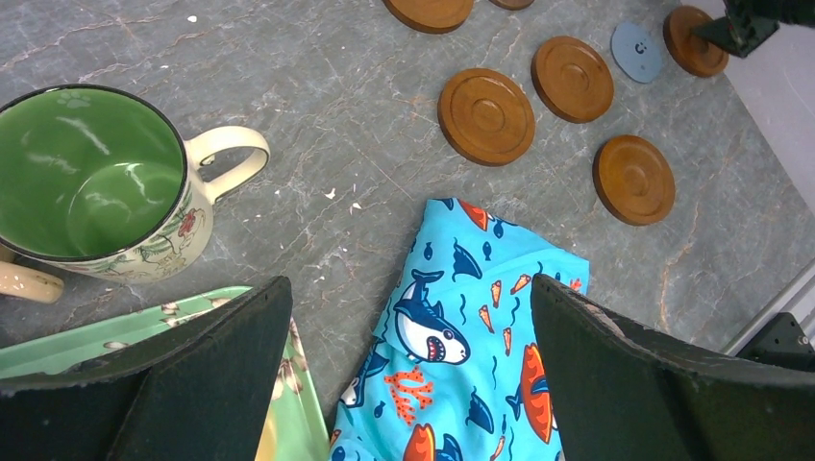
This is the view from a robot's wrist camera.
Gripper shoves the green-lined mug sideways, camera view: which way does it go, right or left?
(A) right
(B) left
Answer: B
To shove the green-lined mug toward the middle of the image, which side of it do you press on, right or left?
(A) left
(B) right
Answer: A
